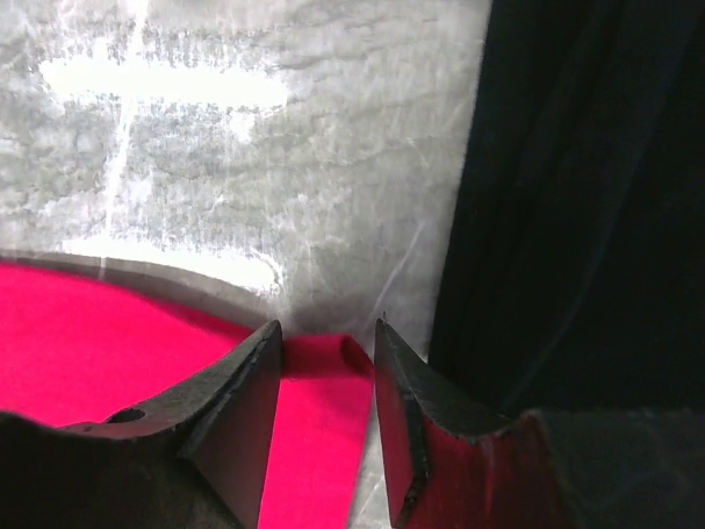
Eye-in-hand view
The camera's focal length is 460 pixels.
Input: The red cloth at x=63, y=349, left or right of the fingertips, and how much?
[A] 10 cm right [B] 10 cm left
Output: B
